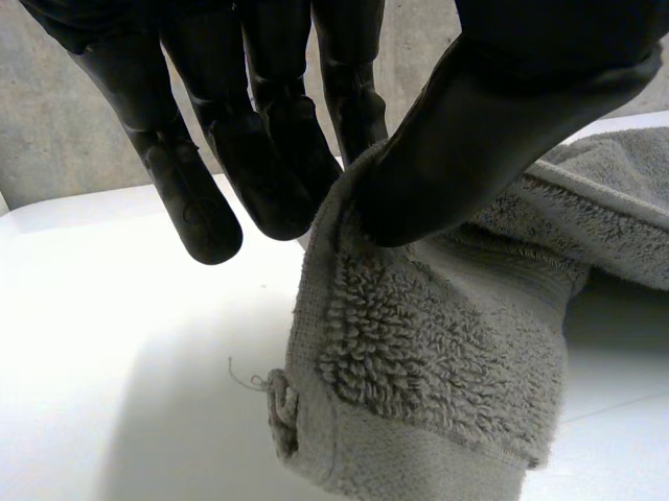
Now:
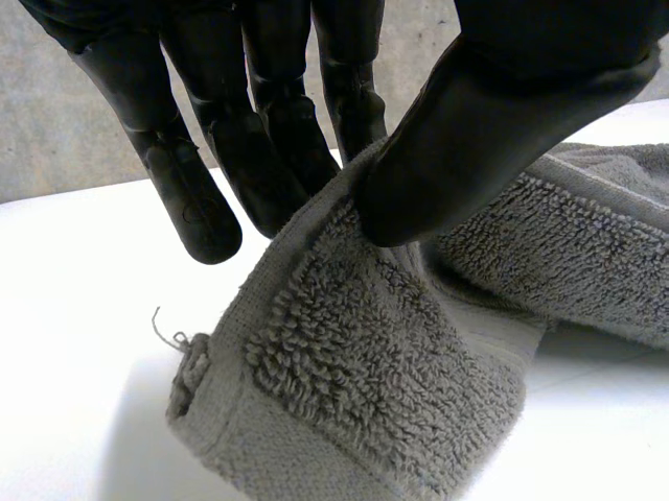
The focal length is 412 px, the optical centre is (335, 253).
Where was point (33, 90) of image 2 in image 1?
[69, 92]
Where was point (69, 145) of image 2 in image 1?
[101, 146]
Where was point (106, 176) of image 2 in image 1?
[135, 177]
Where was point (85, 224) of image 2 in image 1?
[117, 226]
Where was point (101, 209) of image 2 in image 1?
[132, 210]
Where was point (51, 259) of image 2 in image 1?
[87, 260]
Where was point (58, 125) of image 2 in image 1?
[91, 127]
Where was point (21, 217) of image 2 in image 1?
[55, 217]
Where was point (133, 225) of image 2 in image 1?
[164, 228]
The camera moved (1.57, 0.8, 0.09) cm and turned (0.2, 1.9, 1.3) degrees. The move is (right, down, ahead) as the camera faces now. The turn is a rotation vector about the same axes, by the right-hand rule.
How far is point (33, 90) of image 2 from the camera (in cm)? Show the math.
Same point in image 1: (69, 92)
Lens distortion: small
Corrected for the turn = (69, 92) rotated by (-0.2, -1.9, -1.3) degrees = (46, 96)
Parallax in x = 46 - 33 = 13 px
Pixels from centre = 46 - 335 = -289 px
Depth = (focal length * move right - pixels from centre * move ahead) / parallax = (412 * 1.57 - (-289) * 0.09) / 13 = (646.84 - (-26.01)) / 13 = 672.85 / 13 = 51.8 cm
